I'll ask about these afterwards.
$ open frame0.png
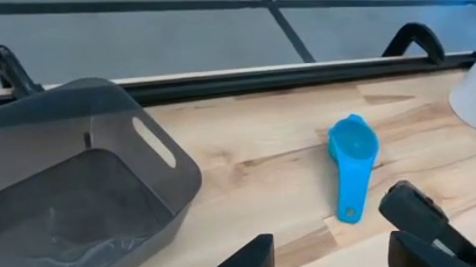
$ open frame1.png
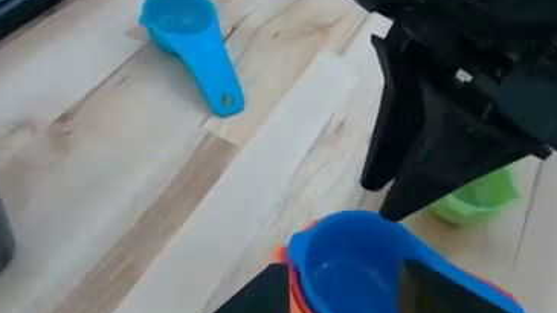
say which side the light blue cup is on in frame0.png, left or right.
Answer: Right
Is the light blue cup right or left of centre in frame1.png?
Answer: Left
